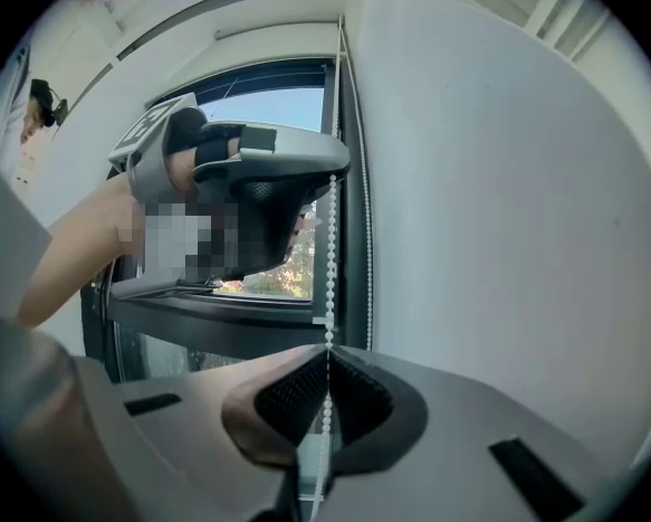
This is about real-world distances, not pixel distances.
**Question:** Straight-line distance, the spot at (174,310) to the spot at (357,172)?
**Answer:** 41.1 cm

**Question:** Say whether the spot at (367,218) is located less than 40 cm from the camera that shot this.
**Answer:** yes

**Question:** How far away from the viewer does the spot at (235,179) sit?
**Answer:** 11.1 cm

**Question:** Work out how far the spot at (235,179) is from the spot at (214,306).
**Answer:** 22.3 cm

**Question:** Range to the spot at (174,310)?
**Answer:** 25.5 cm

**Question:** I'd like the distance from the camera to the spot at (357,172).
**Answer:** 24.5 cm

